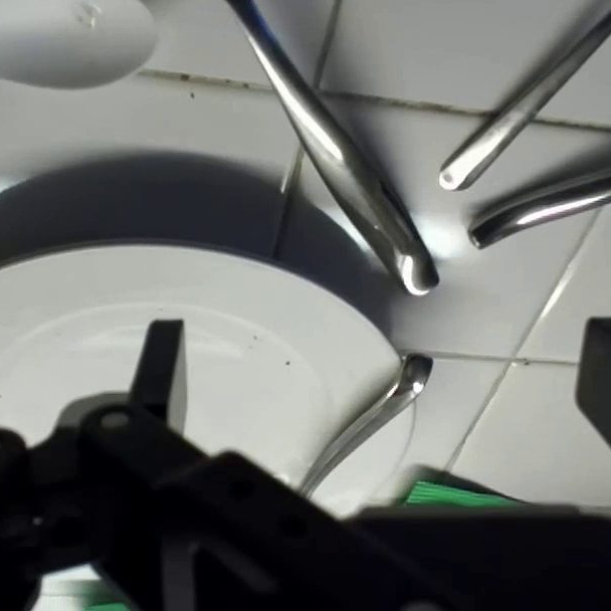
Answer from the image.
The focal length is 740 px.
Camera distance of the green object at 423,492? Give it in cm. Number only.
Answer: 35.5
